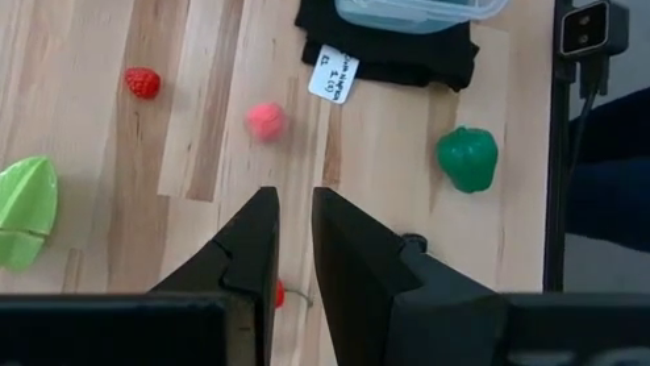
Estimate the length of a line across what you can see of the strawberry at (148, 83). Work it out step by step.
Actual size ≈ 2.6 cm
Edge pixels: (125, 83), (161, 83)
Apparent size = 161 - 125 = 36 px
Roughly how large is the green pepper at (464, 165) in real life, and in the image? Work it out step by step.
Actual size ≈ 5.4 cm
Edge pixels: (460, 190), (471, 128)
Apparent size = sqrt((471 - 460)^2 + (190 - 128)^2) = 63 px
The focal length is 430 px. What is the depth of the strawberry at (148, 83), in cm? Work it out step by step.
Depth = focal length * actual size / apparent size = 430 * 2.6 / 36 = 31.1 cm
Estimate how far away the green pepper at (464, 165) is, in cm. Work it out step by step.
Depth = focal length * actual size / apparent size = 430 * 5.4 / 63 = 36.9 cm
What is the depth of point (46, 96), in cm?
32.3
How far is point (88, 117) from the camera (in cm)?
32.8
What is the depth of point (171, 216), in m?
0.33
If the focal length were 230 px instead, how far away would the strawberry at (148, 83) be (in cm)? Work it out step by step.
Depth = focal length * actual size / apparent size = 230 * 2.6 / 36 = 16.6 cm
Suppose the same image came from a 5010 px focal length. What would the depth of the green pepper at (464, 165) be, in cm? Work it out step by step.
Depth = focal length * actual size / apparent size = 5010 * 5.4 / 63 = 429.4 cm
